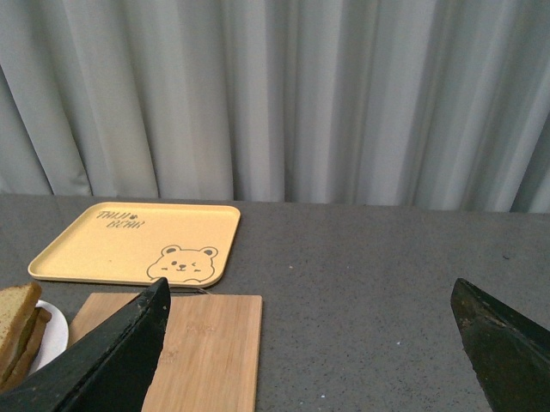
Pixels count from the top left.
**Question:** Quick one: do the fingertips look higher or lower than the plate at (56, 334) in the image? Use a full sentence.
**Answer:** The fingertips are higher in the image.

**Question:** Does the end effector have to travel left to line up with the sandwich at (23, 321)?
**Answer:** Yes

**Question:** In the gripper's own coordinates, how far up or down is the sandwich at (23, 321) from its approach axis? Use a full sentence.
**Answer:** The up/down move of the end effector in its own frame that lines it up with the sandwich at (23, 321) is 0.217 metres down.

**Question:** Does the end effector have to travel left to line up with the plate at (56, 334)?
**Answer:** Yes

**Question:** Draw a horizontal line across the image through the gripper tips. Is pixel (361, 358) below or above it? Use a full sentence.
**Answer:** In the image, pixel (361, 358) is below the gripper tips.

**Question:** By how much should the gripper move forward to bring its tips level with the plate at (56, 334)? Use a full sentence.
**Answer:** The plate at (56, 334) lies ahead of the gripper tips, along the gripper axis, by 0.195 metres.

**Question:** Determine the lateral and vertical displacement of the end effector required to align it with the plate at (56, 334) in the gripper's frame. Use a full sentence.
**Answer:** In gripper coordinates, pointing the fingers straight at the plate at (56, 334) calls for a shift of 0.266 metres left and 0.256 metres down.

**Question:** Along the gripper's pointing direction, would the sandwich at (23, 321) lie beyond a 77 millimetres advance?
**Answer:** Yes

